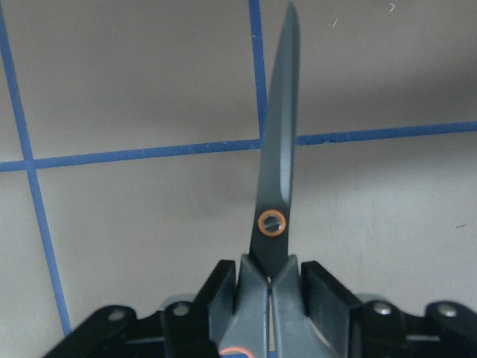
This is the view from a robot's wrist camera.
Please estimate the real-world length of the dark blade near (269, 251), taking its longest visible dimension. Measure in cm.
My estimate is 10.7 cm.

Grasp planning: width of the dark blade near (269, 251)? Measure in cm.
About 1.3 cm across.

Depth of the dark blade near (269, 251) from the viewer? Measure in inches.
The depth is 5.4 in.

